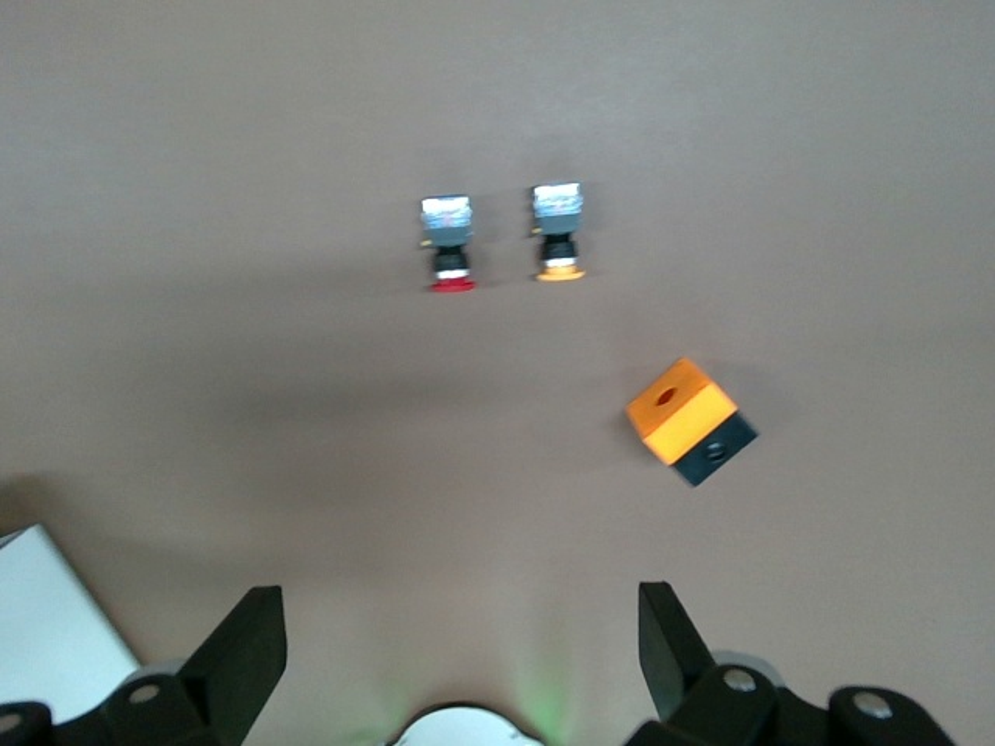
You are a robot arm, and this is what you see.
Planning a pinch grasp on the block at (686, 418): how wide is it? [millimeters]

Roughly 94 mm.

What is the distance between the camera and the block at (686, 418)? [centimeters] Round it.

Roughly 49 cm.

